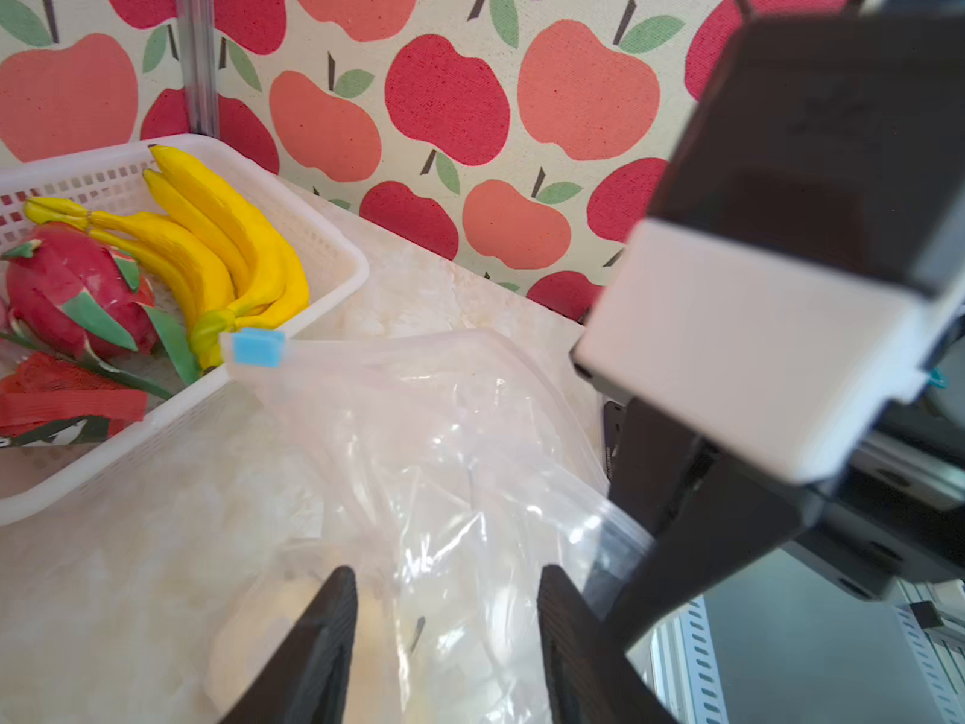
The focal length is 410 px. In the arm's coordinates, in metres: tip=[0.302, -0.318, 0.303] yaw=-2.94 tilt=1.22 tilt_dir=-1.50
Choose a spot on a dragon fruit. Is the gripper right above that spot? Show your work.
Dragon fruit: pixel (73, 294)
Going straight down, the gripper lands at: (324, 693)
Error right in the picture ≈ -0.246 m
Error up in the picture ≈ 0.220 m
Picture right, in the arm's axes = (cos(yaw), sin(yaw)) = (cos(-2.94), sin(-2.94)) = (-0.980, -0.200)
Picture up, in the arm's axes = (-sin(yaw), cos(yaw)) = (0.200, -0.980)
Move = error right * picture right + error up * picture up = -0.246 * (-0.980, -0.200) + 0.220 * (0.200, -0.980) = (0.285, -0.166) m
Goal = tip + move = (0.302, -0.318) + (0.285, -0.166) = (0.587, -0.484) m
Length of the move = sqrt(0.285^2 + (-0.166)^2) = 0.330 m
Lined up (within 0.02 m)? 0.330 >= 0.02, so no
